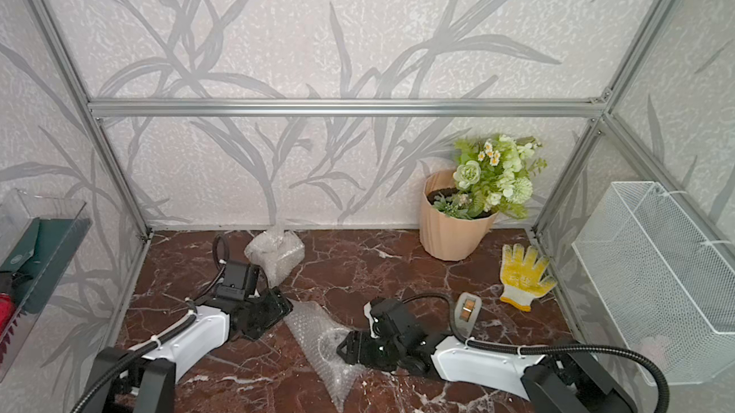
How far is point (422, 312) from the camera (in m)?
1.050
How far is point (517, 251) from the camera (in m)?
1.174
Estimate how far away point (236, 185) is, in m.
1.160
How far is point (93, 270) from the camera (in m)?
1.027
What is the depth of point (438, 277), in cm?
112.4
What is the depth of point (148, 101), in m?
0.956
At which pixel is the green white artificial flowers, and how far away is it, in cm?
(492, 175), 96.7 cm
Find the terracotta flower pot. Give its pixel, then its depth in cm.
(438, 228), 105.2 cm
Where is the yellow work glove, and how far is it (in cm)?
(521, 276), 111.0 cm
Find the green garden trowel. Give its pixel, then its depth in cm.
(45, 248), 76.1 cm
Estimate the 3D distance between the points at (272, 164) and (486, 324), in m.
0.686
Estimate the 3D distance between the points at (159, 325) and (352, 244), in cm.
55.9
